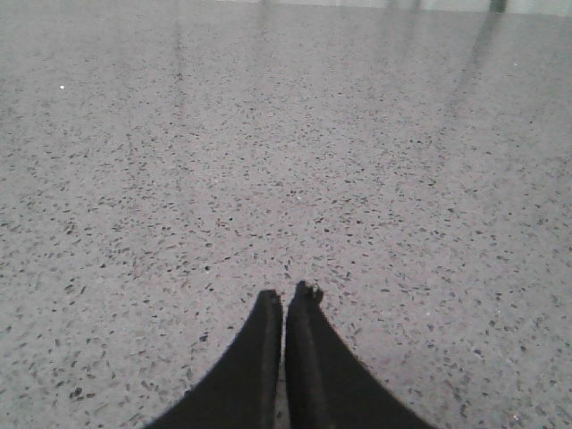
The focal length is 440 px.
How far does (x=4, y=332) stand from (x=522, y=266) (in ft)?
0.66

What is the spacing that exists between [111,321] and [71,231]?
56 mm

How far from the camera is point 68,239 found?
0.622ft

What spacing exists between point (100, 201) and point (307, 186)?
0.334 feet

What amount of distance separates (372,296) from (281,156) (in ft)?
0.35

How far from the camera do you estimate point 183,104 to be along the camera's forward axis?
30.3cm

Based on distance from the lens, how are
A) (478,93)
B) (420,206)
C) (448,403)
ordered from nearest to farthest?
(448,403), (420,206), (478,93)

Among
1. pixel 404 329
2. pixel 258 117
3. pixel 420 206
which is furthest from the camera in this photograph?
pixel 258 117

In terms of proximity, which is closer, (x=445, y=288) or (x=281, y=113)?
(x=445, y=288)

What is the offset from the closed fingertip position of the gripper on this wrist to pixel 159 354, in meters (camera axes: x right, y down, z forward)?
(-0.042, 0.020, 0.032)

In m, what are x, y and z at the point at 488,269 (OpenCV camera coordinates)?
(0.086, 0.031, 0.189)

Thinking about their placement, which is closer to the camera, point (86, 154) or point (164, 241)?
point (164, 241)

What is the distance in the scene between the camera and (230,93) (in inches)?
12.64

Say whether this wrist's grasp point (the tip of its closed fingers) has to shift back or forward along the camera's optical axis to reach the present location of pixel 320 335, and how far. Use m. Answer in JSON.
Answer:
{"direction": "back", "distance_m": 0.028}

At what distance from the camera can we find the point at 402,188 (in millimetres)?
235

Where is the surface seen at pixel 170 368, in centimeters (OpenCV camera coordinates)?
(-3.8, 5.6, 14.4)

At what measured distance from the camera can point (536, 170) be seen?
10.12 inches

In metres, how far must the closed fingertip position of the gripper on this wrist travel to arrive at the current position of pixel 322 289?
0.06

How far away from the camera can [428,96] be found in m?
0.34

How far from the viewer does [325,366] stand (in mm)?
78

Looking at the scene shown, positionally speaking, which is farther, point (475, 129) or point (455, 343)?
point (475, 129)

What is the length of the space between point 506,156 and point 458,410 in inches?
6.98

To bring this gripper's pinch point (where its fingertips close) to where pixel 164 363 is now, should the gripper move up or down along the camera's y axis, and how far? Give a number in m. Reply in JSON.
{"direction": "down", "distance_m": 0.022}

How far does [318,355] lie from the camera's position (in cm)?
8.2

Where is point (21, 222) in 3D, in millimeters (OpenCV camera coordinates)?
(-117, 11, 197)

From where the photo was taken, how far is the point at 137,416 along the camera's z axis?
0.432 feet

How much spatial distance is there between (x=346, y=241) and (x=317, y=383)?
12.7 cm
